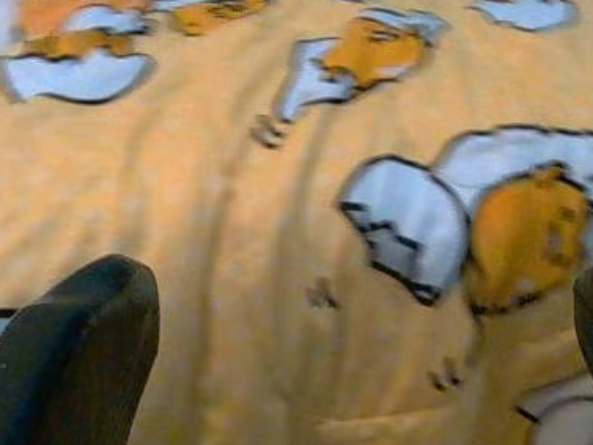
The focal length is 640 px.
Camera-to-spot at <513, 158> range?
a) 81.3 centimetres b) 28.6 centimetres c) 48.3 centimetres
c)
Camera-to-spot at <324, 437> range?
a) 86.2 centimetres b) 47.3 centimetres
b)
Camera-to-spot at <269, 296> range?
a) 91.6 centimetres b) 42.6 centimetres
b)
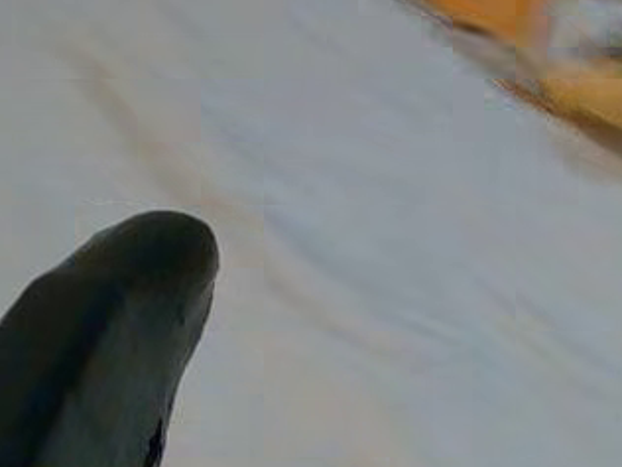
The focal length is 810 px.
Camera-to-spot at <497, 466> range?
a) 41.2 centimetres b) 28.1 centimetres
b)
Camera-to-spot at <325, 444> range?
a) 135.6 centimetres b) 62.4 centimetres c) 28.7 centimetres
c)
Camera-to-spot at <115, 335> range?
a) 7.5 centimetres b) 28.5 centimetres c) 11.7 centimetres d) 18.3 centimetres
a)
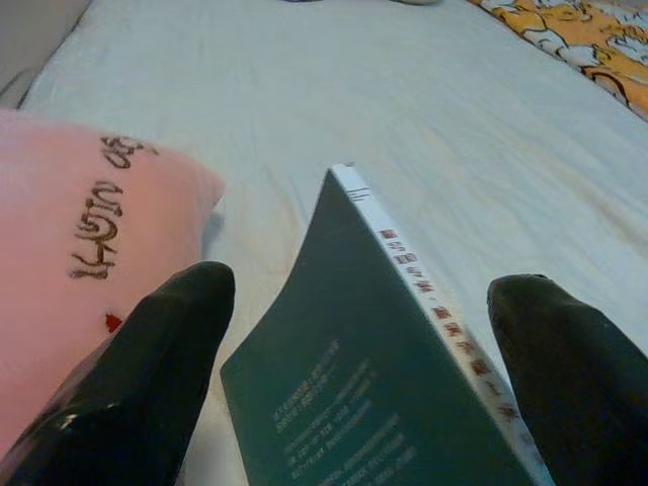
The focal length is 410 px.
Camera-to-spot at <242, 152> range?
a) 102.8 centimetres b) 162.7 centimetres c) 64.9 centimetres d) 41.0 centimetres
d)
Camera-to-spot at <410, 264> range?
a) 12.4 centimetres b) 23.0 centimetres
a)
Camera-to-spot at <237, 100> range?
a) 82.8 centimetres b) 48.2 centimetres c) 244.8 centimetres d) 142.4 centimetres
b)
